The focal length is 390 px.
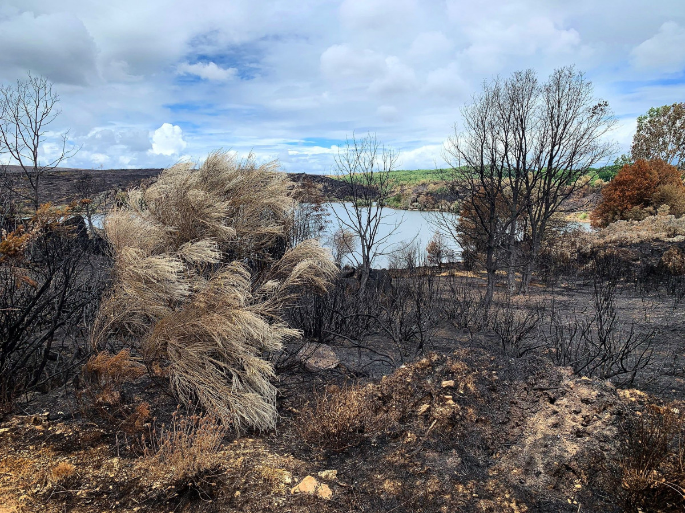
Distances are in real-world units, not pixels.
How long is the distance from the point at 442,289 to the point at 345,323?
214 inches

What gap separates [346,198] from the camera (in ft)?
40.5

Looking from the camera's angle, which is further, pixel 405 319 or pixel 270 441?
pixel 405 319

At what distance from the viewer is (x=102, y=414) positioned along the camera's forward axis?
3.51 m

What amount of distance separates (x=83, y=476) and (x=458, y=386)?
331 centimetres

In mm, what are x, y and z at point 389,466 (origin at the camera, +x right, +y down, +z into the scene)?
(366, 1634, 3006)

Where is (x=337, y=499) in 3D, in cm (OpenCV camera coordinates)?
(-3, 167, 265)

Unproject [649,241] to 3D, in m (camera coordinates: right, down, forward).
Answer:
(12.25, -0.58, 15.45)

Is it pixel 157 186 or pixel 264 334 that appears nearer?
pixel 264 334

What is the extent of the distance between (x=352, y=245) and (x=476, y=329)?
8280 millimetres

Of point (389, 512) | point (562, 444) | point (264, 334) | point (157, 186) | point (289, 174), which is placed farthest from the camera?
point (289, 174)

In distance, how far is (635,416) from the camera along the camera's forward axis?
3.15 metres

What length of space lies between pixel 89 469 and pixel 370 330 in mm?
5241

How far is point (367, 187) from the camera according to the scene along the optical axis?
471 inches

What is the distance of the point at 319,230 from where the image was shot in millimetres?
10039

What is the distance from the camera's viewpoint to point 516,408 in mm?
3713

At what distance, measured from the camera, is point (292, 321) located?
21.7ft

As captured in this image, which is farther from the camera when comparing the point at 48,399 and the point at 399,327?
the point at 399,327

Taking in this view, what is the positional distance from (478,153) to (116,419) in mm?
9464

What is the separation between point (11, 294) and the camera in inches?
169

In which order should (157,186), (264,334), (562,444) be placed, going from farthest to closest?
(157,186) → (264,334) → (562,444)

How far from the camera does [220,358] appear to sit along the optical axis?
3936 mm

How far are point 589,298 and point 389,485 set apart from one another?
10.3 metres
